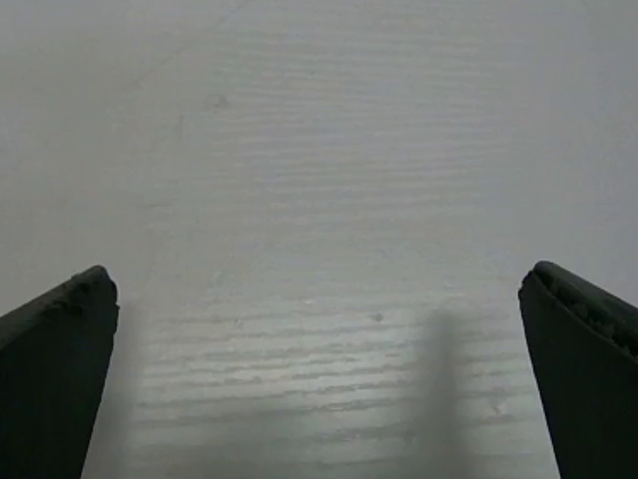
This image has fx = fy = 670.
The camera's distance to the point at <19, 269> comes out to 17.2 centimetres.
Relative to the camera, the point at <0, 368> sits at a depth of 9.8 centimetres.
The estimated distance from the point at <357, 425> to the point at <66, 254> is 8.7 centimetres.
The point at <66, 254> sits 17.4 centimetres from the camera.
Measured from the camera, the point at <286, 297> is 18.1 centimetres away.
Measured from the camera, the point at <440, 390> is 17.9 centimetres away.
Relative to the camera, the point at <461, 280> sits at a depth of 18.8 centimetres.
